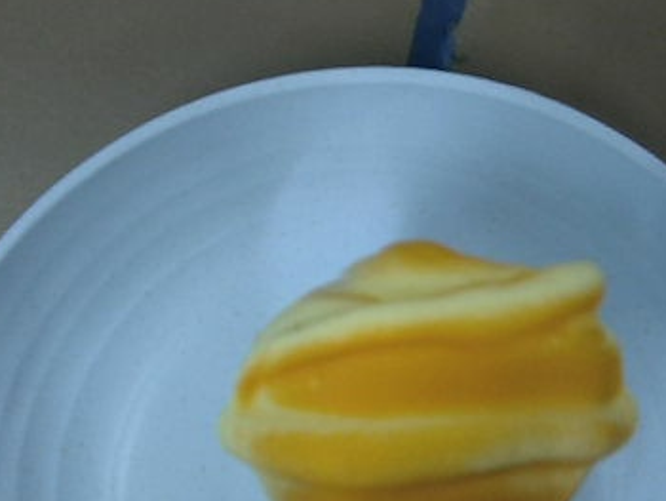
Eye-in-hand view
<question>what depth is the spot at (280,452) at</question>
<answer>119 mm from the camera.</answer>
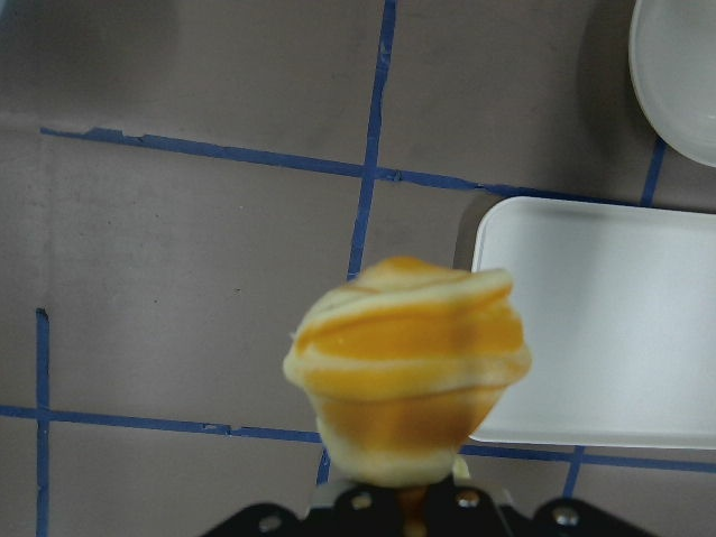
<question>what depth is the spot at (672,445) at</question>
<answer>494 mm from the camera.</answer>
